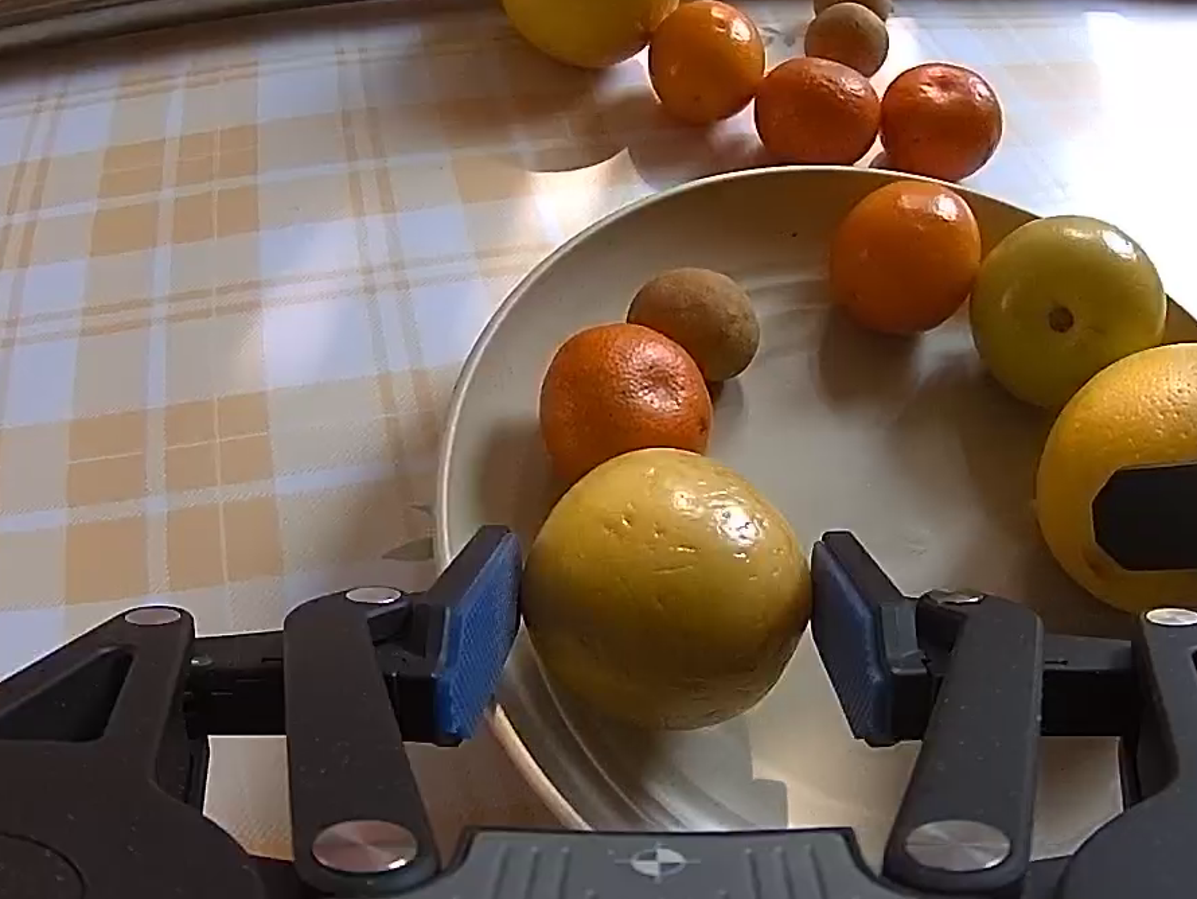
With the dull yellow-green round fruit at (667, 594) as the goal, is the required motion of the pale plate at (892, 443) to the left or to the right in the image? Left
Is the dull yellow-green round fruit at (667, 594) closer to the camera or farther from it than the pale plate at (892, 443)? Closer
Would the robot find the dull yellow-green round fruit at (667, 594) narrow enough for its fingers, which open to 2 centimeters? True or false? False
